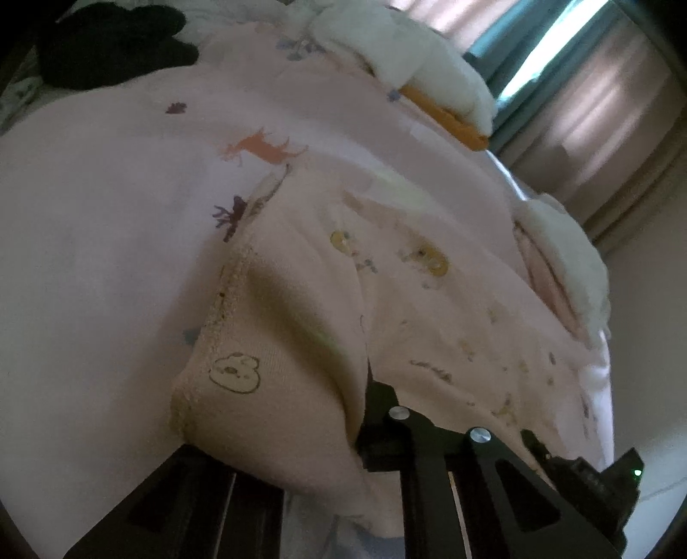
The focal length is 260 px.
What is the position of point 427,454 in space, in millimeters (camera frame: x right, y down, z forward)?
(24, 44, 60)

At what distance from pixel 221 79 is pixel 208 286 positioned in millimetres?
333

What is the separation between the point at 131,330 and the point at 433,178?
0.34 m

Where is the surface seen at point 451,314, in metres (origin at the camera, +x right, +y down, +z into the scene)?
(0.084, 0.017, 0.187)

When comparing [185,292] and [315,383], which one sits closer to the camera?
[315,383]

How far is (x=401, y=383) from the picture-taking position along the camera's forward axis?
5.54 inches

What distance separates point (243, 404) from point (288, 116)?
29.8 centimetres

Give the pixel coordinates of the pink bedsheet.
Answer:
(107, 241)

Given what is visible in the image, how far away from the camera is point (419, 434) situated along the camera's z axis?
0.225ft

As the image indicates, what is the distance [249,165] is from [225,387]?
0.575 ft

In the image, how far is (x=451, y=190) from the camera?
308 millimetres

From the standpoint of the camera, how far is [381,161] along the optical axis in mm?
280

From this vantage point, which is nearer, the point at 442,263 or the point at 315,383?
the point at 315,383

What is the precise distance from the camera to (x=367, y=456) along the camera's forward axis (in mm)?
68

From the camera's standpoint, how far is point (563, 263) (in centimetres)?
29.6

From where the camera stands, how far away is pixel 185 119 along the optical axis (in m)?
0.18

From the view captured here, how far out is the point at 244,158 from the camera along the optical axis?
0.18 m

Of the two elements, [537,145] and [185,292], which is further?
[537,145]

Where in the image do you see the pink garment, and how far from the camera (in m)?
(301, 327), 0.086 m
